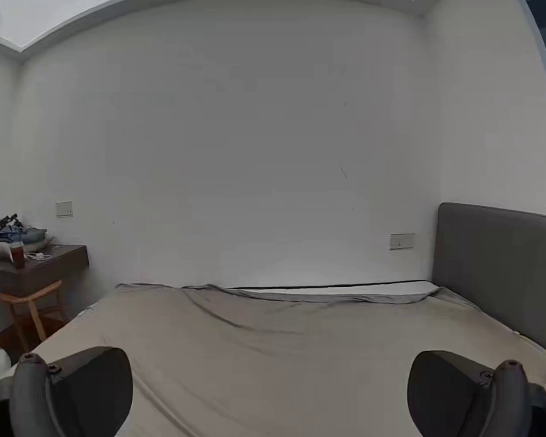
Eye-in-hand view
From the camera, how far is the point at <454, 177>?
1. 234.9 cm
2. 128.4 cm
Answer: 2
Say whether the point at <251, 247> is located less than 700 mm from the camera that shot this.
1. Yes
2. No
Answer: 2
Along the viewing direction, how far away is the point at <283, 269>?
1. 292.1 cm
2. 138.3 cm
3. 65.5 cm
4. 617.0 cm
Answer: 2
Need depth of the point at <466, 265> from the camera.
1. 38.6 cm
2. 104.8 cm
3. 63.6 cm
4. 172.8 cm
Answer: 2
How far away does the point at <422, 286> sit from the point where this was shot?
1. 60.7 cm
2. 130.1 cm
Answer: 2
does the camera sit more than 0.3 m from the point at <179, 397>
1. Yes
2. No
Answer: 1
